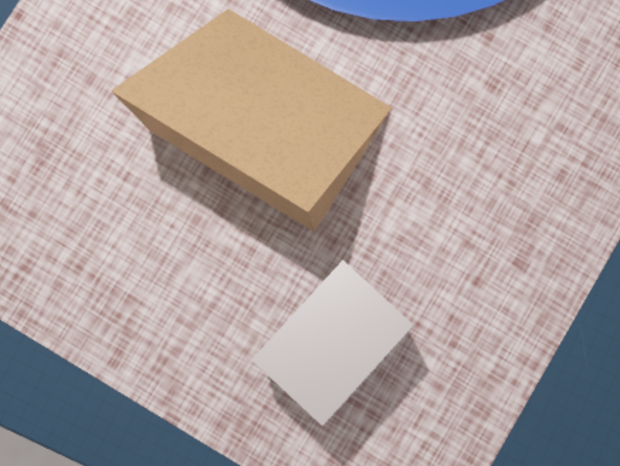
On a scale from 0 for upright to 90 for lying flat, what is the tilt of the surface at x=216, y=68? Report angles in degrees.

54°

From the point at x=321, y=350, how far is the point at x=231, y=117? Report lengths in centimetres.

12 centimeters

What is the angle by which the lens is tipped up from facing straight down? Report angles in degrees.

9°

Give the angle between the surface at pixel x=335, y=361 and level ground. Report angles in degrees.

0°

